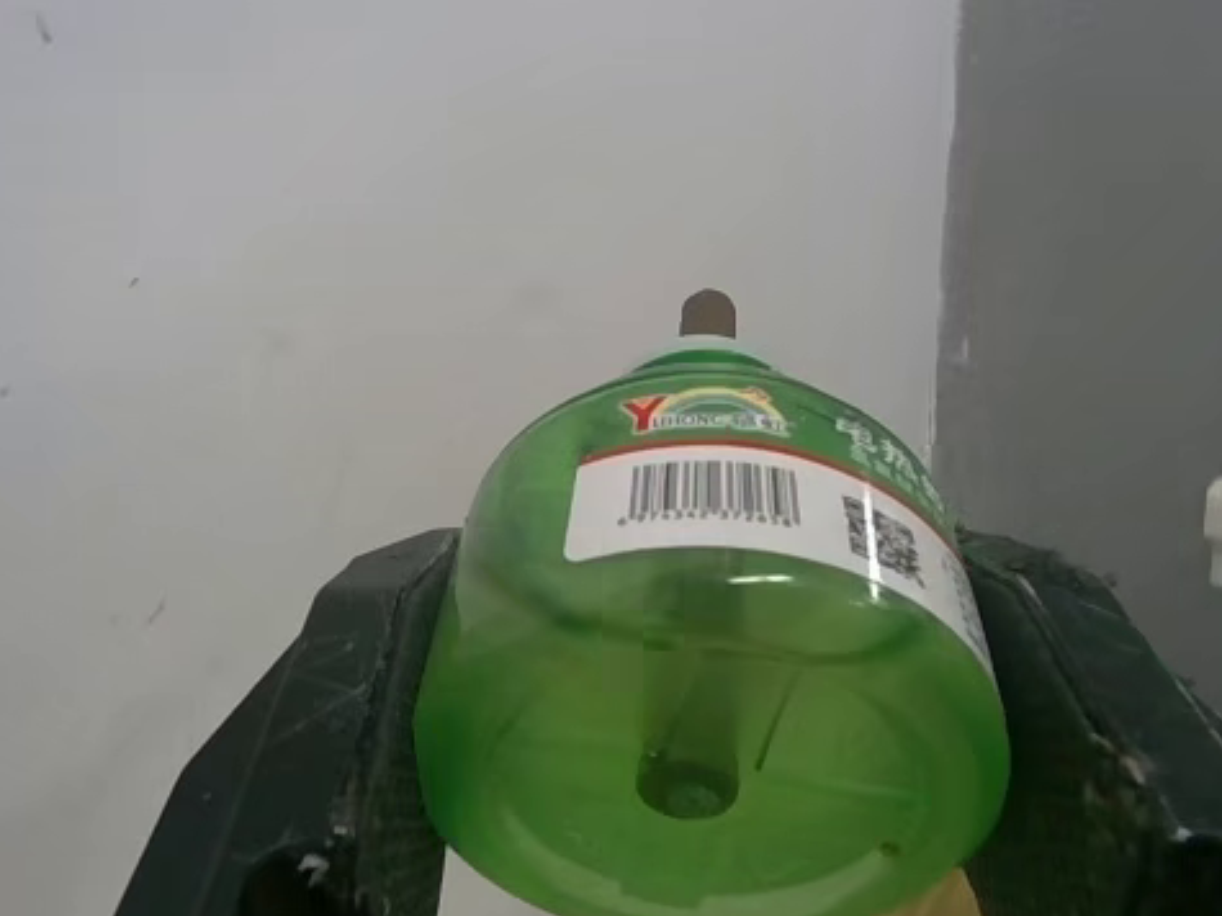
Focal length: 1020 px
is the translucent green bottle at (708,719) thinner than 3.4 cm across No.
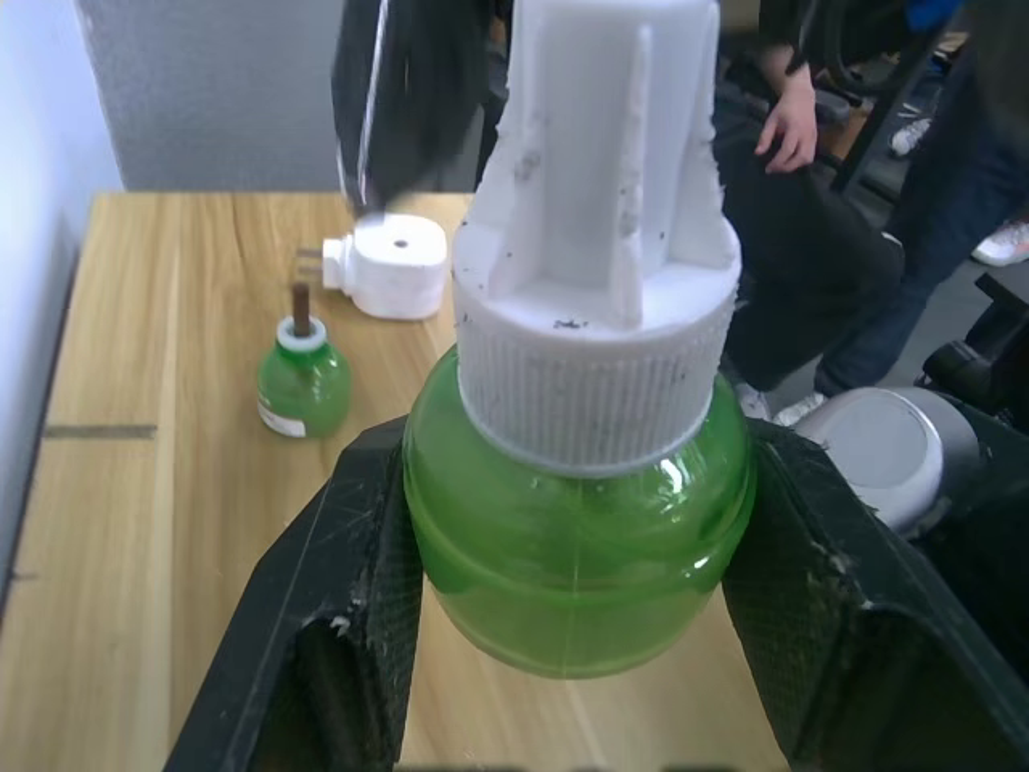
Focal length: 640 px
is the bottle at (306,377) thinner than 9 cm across Yes.
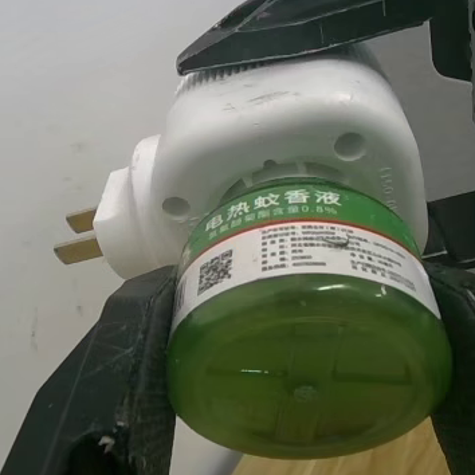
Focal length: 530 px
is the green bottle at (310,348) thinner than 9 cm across Yes.
